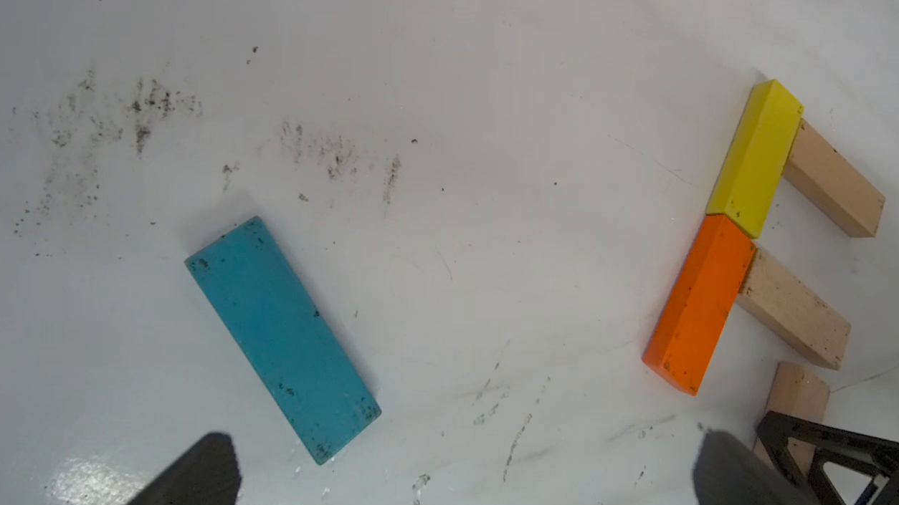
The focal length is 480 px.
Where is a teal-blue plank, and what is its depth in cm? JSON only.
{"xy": [282, 341], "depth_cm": 18.4}
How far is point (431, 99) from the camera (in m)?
0.228
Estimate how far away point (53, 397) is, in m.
0.170
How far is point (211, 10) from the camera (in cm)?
19.9
